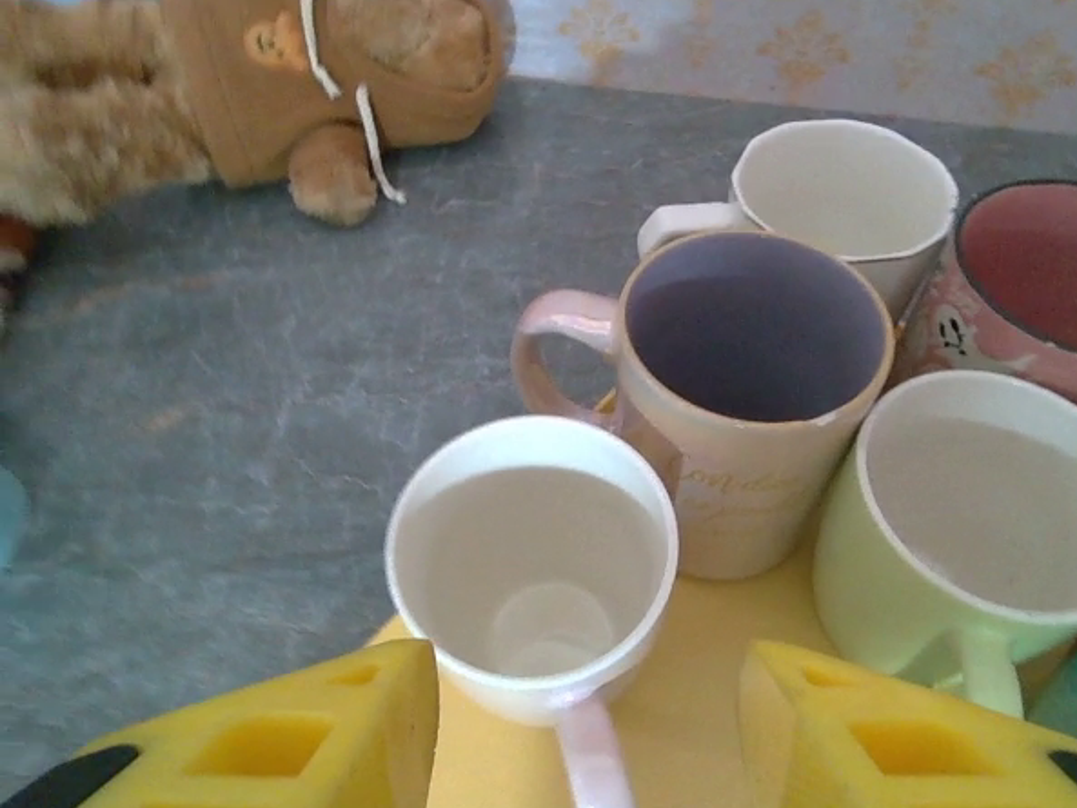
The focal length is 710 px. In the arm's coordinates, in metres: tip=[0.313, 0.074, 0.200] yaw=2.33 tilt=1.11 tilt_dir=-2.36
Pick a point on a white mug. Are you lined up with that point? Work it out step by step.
White mug: at (531, 567)
Spot straight below the gripper: (606, 802)
Offset right in the picture ≈ -0.029 m
Offset up in the picture ≈ 0.093 m
Picture right, in the arm's axes = (cos(yaw), sin(yaw)) = (cos(2.33), sin(2.33)) = (-0.688, 0.725)
Picture up, in the arm's axes = (-sin(yaw), cos(yaw)) = (-0.725, -0.688)
Move = offset right × picture right + offset up × picture up = -0.029 × (-0.688, 0.725) + 0.093 × (-0.725, -0.688) = (-0.047, -0.085) m
Goal = tip + move = (0.313, 0.074) + (-0.047, -0.085) = (0.266, -0.011) m
Distance to move = √((-0.047)² + (-0.085)²) = 0.097 m
Lined up (within 0.02 m)? 0.097 ≥ 0.02, so no
